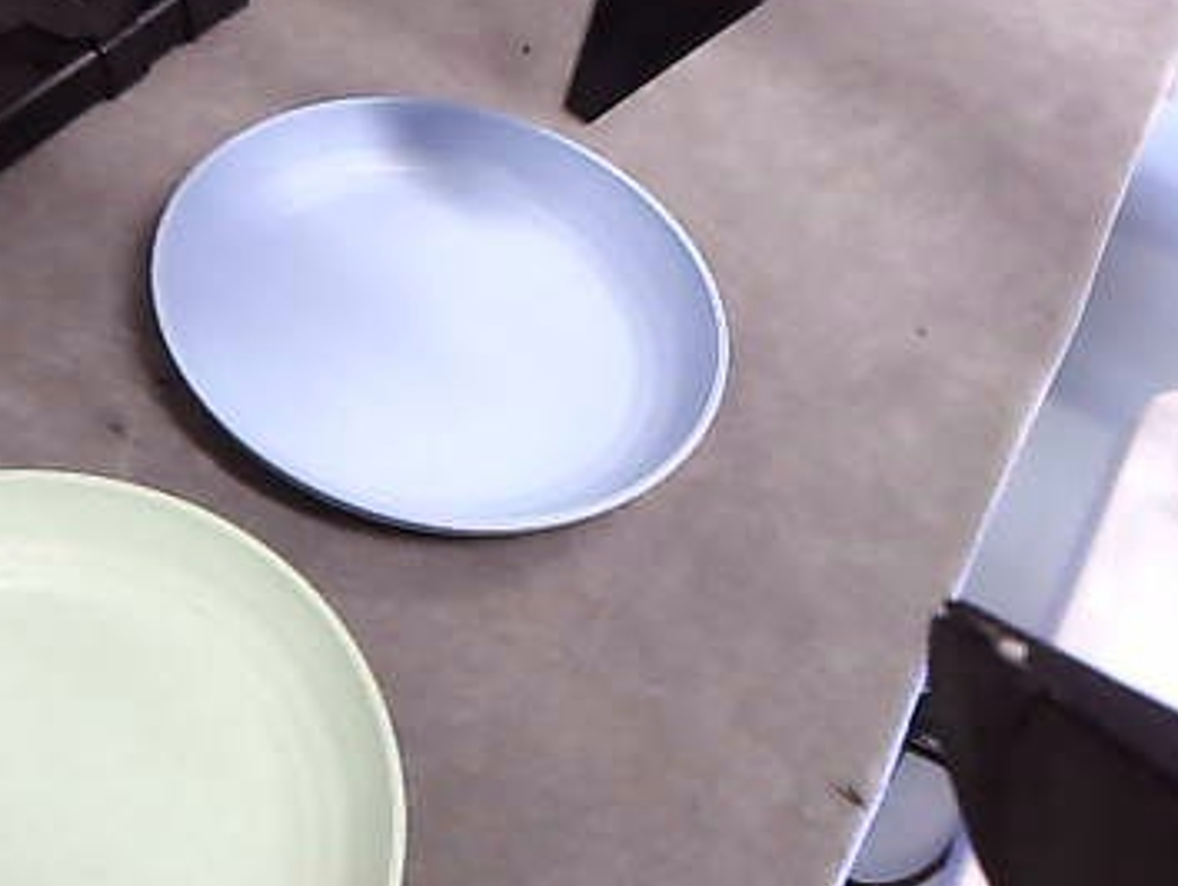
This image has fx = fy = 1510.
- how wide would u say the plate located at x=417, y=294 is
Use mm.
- It measures about 199 mm.
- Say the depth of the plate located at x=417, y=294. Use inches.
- Maybe 21.3 in.
